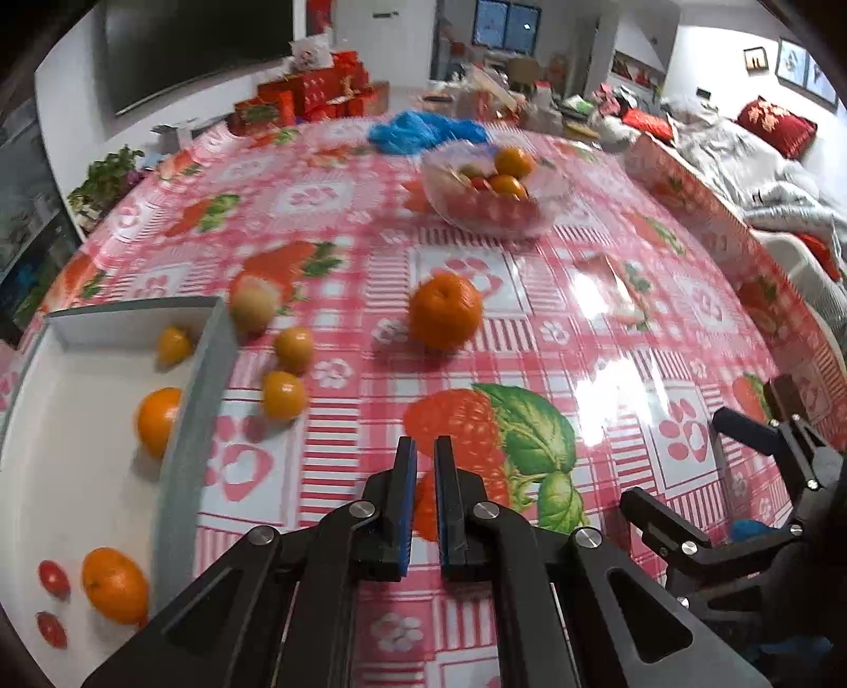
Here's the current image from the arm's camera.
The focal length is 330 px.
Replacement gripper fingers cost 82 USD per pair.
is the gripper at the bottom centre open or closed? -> Nearly closed, small gap between fingers
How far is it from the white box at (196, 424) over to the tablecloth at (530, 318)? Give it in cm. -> ~19.5 cm
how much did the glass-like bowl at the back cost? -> Can't tell from the photo
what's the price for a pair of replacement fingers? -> A pair of replacement fingers costs 82 USD.
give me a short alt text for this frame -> Robot gripper over a table with fruit
